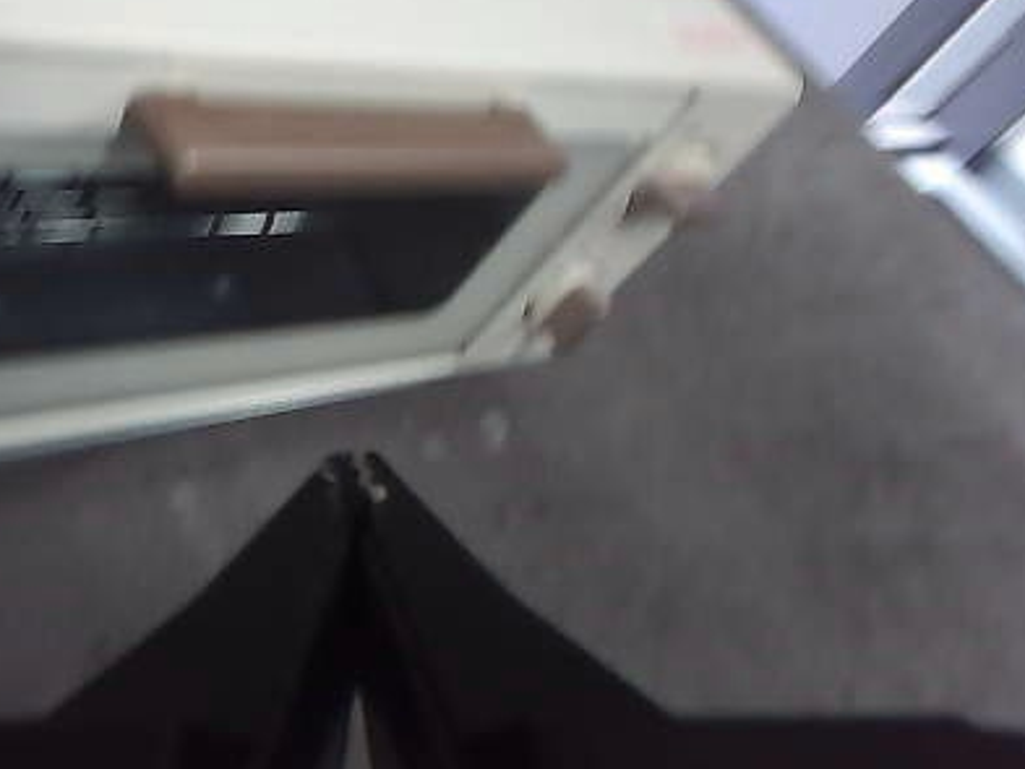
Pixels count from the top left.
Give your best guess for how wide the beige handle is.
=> 2.4 cm
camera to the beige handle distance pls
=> 28.2 cm
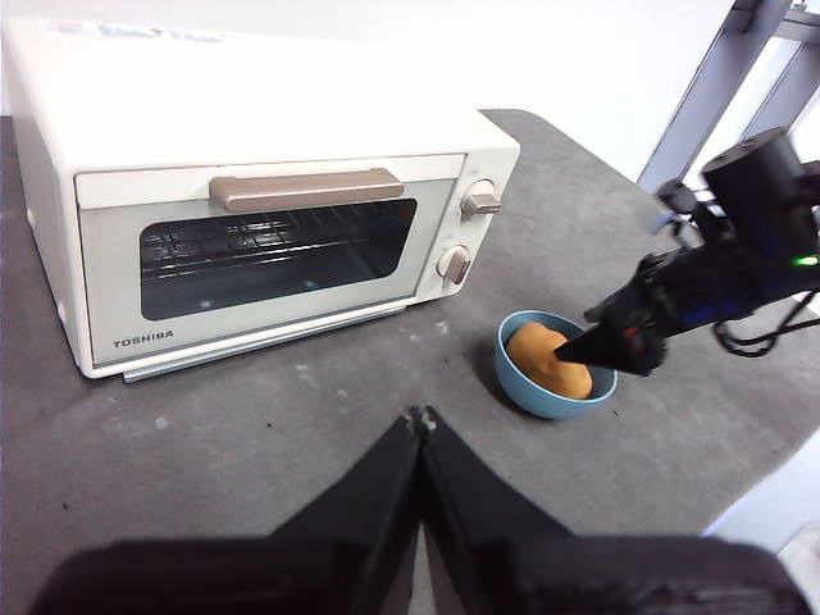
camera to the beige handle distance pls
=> 36.3 cm
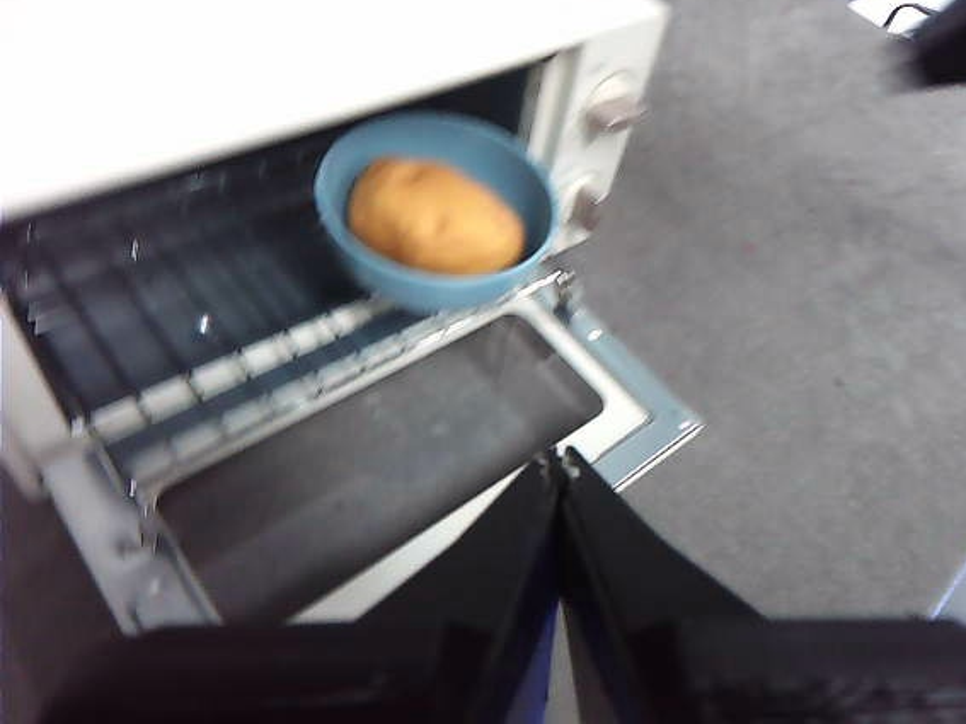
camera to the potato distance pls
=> 39.4 cm
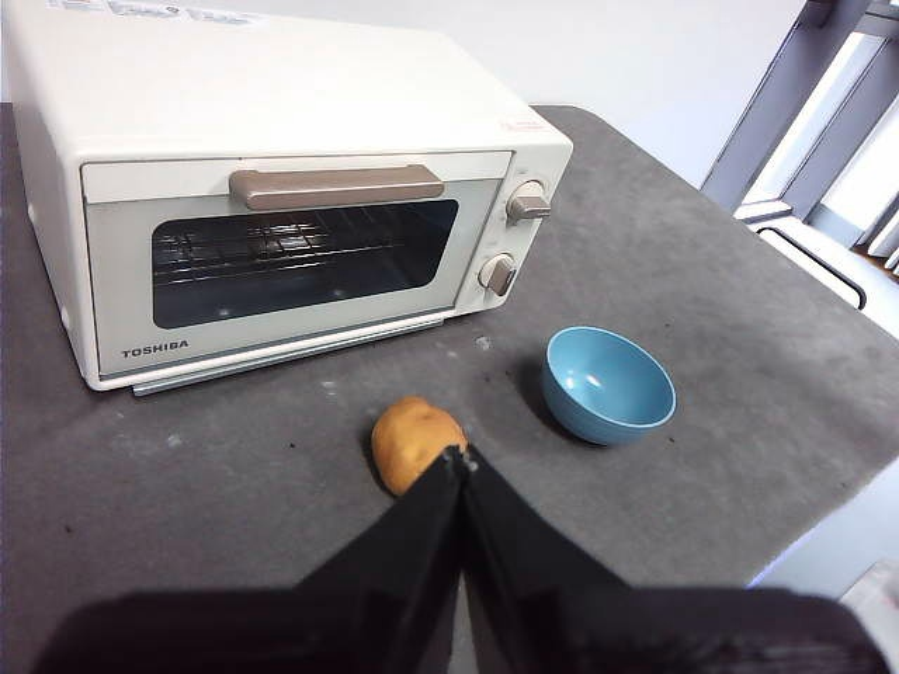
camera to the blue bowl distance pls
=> 60.2 cm
